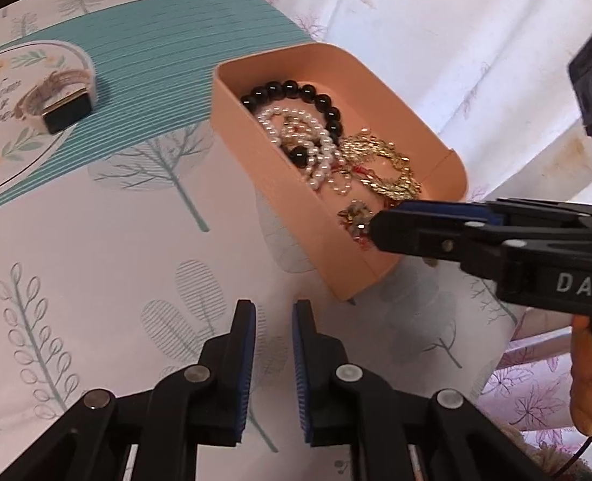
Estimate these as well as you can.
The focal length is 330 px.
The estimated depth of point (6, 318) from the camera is 139 mm.
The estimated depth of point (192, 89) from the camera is 247 mm.
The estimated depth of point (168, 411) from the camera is 63 mm.
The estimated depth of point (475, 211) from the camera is 152 mm.
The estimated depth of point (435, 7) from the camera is 302 mm.
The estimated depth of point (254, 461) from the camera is 155 mm.
